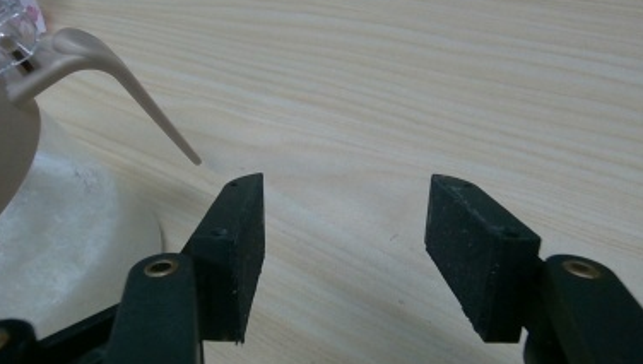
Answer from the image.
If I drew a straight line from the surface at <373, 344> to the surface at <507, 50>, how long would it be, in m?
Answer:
About 0.170 m.
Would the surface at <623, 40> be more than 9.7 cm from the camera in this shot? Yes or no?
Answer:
Yes.
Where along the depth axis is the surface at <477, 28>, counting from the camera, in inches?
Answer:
About 8.5 in.
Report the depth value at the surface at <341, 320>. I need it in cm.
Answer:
About 13.9 cm.
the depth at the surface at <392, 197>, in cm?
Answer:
About 16.4 cm.
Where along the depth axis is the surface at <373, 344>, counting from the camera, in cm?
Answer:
About 13.4 cm.
